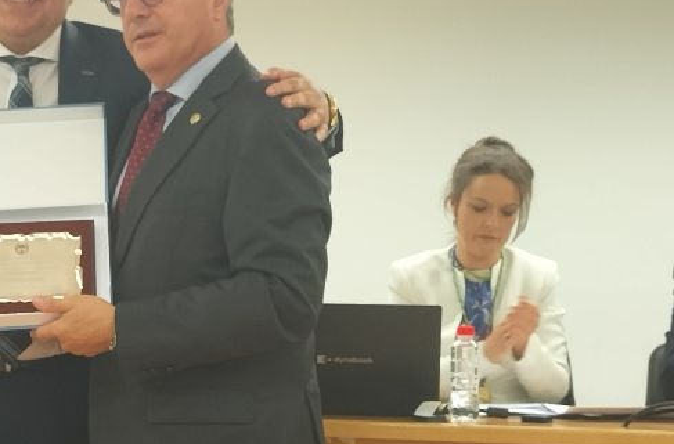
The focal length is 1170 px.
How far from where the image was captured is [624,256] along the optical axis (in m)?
4.55

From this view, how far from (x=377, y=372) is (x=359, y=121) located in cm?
244

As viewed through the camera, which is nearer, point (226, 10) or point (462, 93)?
point (226, 10)

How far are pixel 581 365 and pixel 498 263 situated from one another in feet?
4.41

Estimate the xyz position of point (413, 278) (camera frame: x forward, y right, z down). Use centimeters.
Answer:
(332, 21, 16)

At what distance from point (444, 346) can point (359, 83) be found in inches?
68.1

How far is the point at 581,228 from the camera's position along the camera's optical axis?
4561 millimetres

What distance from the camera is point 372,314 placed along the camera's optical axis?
2291mm

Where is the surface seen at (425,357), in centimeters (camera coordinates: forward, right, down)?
(229, 17, 26)

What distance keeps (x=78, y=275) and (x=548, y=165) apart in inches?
123

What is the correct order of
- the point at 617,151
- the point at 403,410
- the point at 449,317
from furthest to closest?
the point at 617,151, the point at 449,317, the point at 403,410

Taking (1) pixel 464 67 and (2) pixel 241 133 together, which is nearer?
(2) pixel 241 133

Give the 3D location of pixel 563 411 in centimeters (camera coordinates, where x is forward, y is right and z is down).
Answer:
(240, 46, 39)

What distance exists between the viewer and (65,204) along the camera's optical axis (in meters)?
1.78

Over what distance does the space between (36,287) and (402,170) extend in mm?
3004

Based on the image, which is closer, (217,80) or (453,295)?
(217,80)

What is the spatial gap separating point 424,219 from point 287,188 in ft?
9.68

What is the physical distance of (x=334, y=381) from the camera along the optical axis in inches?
90.4

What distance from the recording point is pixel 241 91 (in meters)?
1.79

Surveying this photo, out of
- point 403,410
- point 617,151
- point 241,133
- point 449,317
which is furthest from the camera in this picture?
point 617,151

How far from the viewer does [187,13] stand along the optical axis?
1.81 m

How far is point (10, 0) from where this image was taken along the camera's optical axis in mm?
1965

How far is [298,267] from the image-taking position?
5.45 feet
